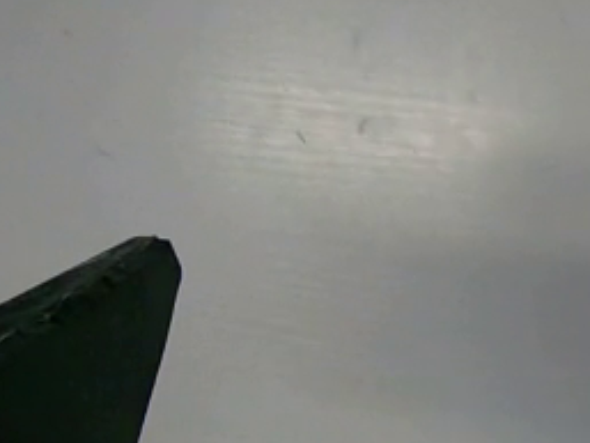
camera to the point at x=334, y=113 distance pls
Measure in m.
about 0.397 m
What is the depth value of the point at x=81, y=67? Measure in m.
about 0.422 m
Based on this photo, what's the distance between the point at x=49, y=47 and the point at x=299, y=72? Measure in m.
about 0.115 m
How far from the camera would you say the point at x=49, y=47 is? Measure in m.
about 0.425 m
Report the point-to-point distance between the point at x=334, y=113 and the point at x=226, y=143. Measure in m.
about 0.050 m
